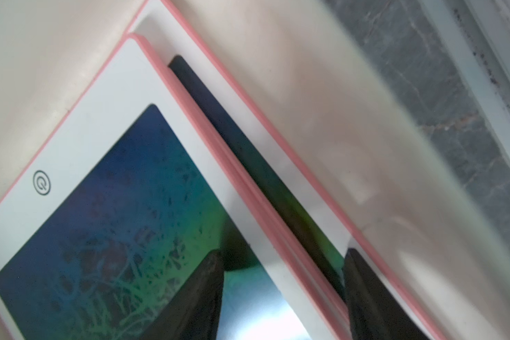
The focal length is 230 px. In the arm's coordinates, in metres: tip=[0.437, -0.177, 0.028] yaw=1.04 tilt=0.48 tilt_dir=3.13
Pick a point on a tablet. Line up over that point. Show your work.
Tablet: at (135, 192)
Where the gripper would land: (286, 269)
Gap right in the picture ≈ -0.068 m
Gap up in the picture ≈ 0.027 m
Picture right, in the arm's axes = (cos(yaw), sin(yaw)) = (cos(1.04), sin(1.04)) = (0.506, 0.862)
Picture up, in the arm's axes = (-sin(yaw), cos(yaw)) = (-0.862, 0.506)
Move = gap right × picture right + gap up × picture up = -0.068 × (0.506, 0.862) + 0.027 × (-0.862, 0.506) = (-0.058, -0.045) m
New position = tip + move = (0.437, -0.177) + (-0.058, -0.045) = (0.379, -0.222) m
Distance to move = √((-0.058)² + (-0.045)²) = 0.073 m
Lined up before moving (within 0.02 m)? 0.073 ≥ 0.02, so no
